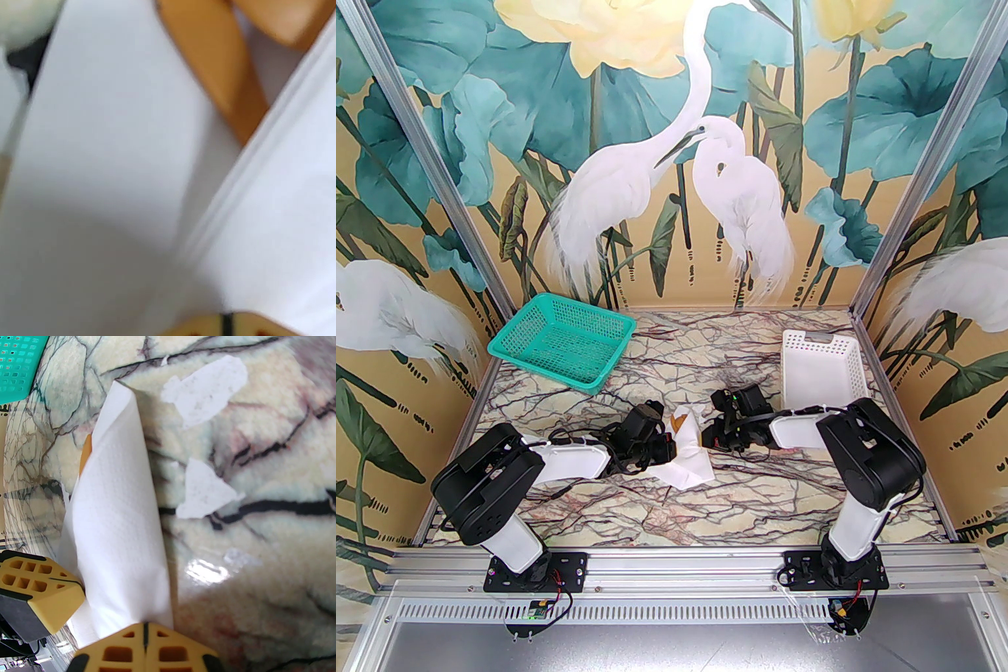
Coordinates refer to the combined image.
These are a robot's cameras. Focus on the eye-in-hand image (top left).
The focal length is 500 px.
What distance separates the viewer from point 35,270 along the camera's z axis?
0.08 m

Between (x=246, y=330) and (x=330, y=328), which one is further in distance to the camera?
(x=330, y=328)

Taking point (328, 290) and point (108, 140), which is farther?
point (328, 290)

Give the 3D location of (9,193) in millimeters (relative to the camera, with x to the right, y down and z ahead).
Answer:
(-26, 5, 77)

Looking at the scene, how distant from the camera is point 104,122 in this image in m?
0.08

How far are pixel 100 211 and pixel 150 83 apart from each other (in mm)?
24

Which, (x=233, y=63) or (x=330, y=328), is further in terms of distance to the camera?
(x=330, y=328)

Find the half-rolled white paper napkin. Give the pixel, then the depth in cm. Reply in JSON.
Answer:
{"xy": [150, 184], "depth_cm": 8.8}

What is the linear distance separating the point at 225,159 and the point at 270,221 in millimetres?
14

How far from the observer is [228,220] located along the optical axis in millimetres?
88

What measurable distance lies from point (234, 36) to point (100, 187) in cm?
3.5

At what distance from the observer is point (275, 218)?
0.09 m

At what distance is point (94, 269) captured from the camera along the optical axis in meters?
0.09

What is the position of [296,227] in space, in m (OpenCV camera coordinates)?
(0.025, 0.012, 0.094)

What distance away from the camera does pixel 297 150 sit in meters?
0.09

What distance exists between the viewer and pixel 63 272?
0.08 m

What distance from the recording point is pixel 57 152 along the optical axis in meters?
0.08

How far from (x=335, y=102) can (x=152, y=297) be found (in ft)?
0.16
